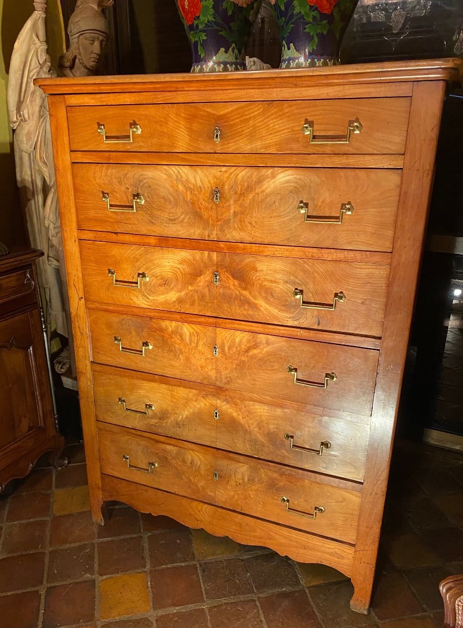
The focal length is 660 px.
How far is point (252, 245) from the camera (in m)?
1.589
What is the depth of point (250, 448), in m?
1.760
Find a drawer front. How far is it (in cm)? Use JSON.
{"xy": [232, 424], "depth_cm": 175.7}
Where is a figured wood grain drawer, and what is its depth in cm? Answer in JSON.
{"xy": [240, 203], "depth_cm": 157.0}
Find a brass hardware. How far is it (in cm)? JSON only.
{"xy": [331, 138], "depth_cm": 145.9}
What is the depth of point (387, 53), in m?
2.059
